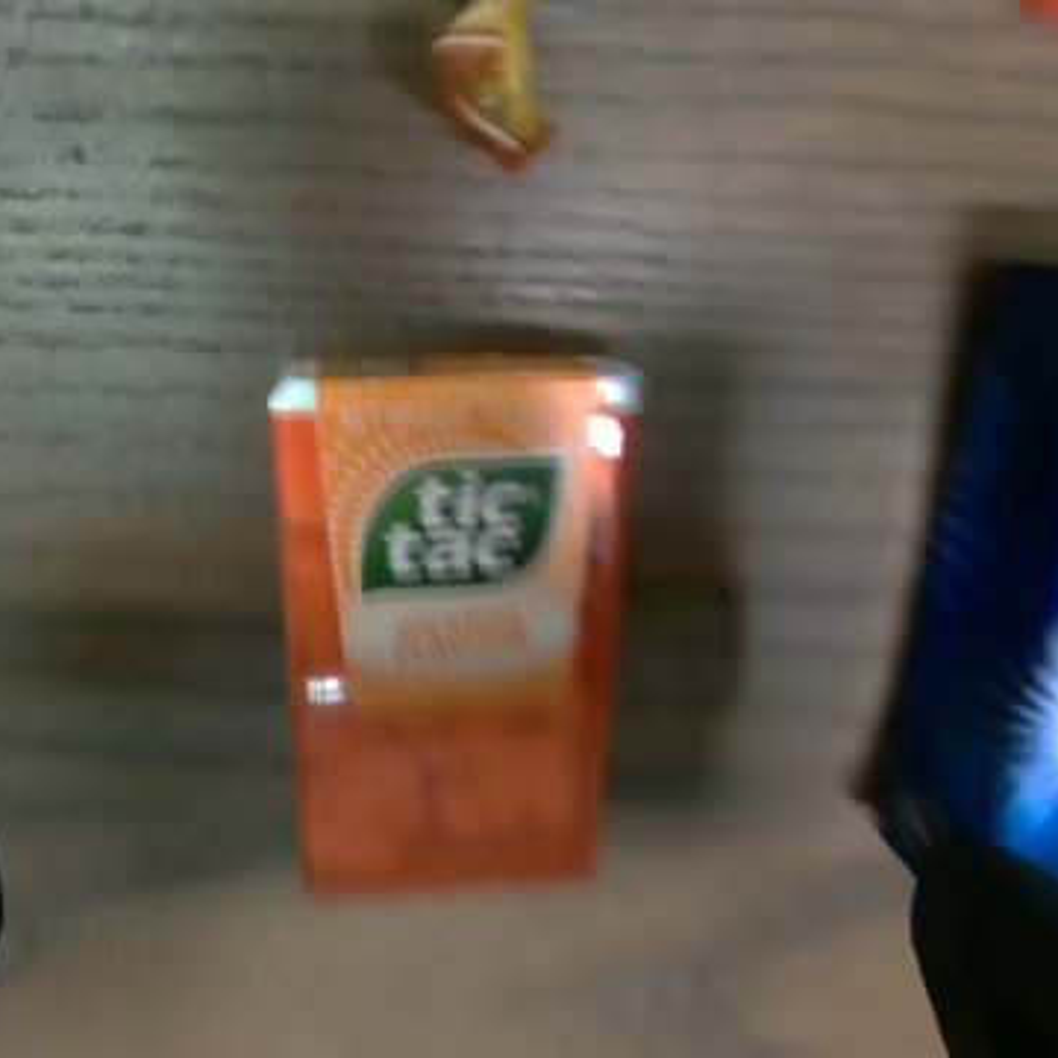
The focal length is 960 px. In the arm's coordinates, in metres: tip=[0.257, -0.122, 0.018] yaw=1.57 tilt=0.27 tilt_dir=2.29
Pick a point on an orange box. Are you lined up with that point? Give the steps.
Orange box: at (451, 621)
Where the gripper would land: (419, 803)
Offset right in the image ≈ 0.003 m
Offset up in the image ≈ 0.023 m
Image right, in the arm's axes = (cos(yaw), sin(yaw)) = (cos(1.57), sin(1.57)) = (0.001, 1.000)
Image up, in the arm's axes = (-sin(yaw), cos(yaw)) = (-1.000, 0.001)
Move = offset right × image right + offset up × image up = 0.003 × (0.001, 1.000) + 0.023 × (-1.000, 0.001) = (-0.023, 0.003) m
New position = tip + move = (0.257, -0.122) + (-0.023, 0.003) = (0.234, -0.119) m
Distance to move = √((-0.023)² + 0.003²) = 0.023 m
Lined up (within 0.02 m)? 0.023 ≥ 0.02, so no
